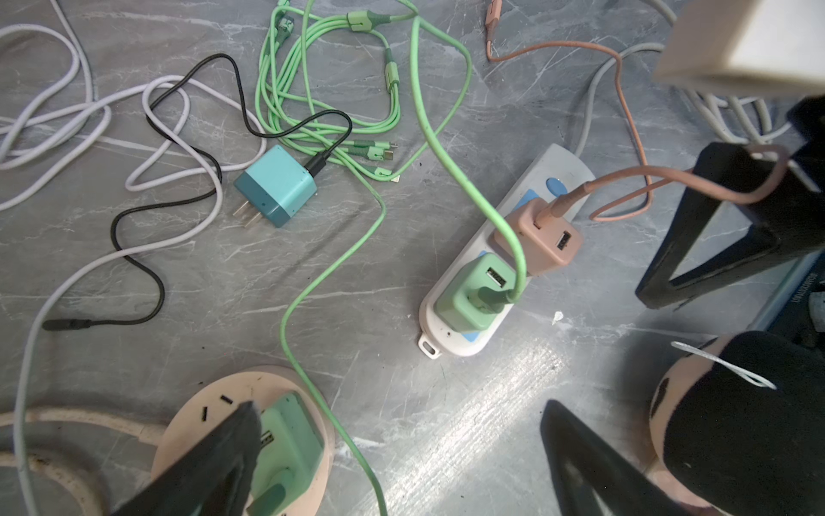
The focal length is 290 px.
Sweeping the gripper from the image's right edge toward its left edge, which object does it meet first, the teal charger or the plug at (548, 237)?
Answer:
The plug
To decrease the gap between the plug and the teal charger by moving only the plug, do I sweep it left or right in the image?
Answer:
Left
